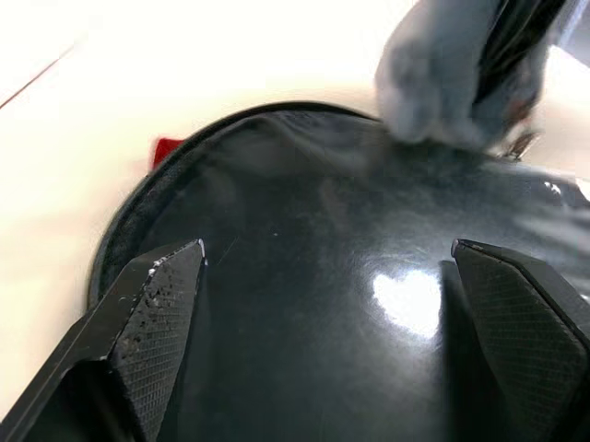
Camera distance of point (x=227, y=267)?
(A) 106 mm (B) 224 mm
A
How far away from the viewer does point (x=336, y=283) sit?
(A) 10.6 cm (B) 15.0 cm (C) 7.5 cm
A
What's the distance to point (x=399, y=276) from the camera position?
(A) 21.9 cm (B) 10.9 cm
B
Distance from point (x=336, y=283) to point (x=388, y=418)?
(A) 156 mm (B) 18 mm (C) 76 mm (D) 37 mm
D
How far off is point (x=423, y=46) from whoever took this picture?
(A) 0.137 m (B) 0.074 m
A
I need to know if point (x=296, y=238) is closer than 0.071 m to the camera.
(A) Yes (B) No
B
